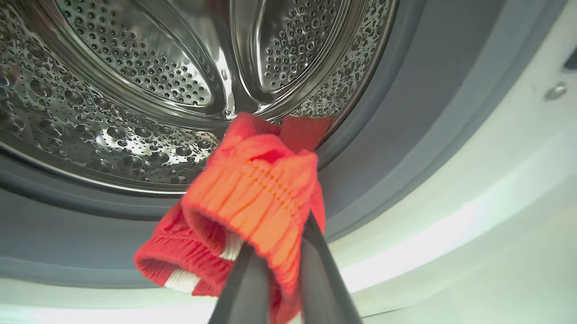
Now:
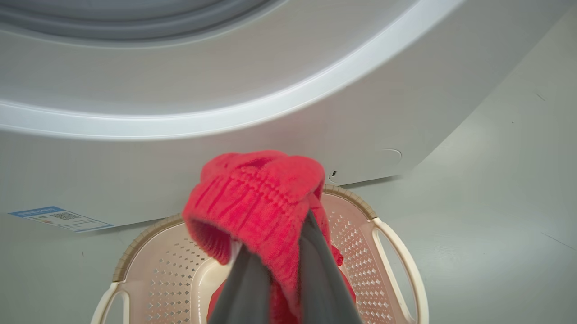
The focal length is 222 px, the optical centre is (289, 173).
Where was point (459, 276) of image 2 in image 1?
out of view
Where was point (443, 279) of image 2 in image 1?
out of view
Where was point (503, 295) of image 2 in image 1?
out of view
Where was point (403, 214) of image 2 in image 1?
out of view
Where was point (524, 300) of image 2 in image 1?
out of view
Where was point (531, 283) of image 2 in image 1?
out of view
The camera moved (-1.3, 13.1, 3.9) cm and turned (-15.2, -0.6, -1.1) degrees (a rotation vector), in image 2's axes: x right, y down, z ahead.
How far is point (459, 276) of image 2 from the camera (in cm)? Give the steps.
In image 1: out of view, so can't triangulate
Depth ≈ 39.0 cm
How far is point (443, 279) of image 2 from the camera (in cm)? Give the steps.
In image 1: out of view, so can't triangulate
Depth ≈ 38.2 cm
